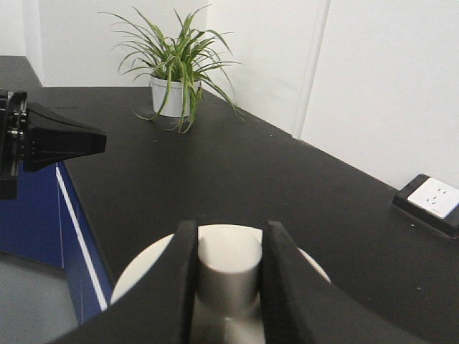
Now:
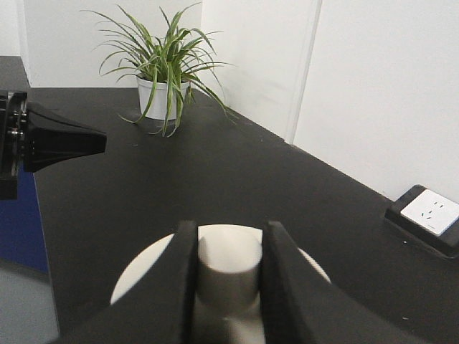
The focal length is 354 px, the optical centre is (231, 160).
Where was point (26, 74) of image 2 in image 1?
[35, 74]
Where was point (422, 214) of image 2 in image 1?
[427, 200]
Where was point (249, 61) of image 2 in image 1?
[256, 60]
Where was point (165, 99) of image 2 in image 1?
[180, 97]
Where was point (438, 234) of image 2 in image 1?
[442, 217]
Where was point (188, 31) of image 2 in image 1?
[203, 32]
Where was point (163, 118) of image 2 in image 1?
[179, 115]
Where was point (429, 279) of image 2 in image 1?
[436, 257]
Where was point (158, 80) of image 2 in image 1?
[172, 79]
